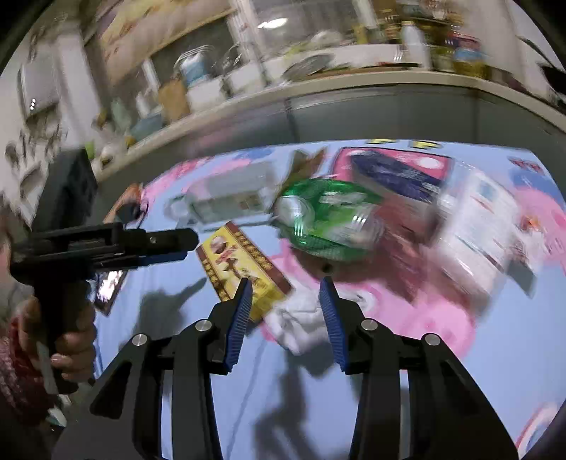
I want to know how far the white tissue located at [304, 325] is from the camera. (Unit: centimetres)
17.0cm
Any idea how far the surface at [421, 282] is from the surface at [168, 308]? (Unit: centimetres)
27.2cm
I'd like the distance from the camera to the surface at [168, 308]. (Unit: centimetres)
22.6cm
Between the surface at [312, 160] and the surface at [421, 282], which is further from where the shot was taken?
the surface at [312, 160]
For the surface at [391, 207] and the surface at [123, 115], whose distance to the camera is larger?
the surface at [123, 115]
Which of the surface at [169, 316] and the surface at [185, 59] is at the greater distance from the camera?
the surface at [185, 59]
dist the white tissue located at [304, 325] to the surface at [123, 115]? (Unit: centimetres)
184.2cm
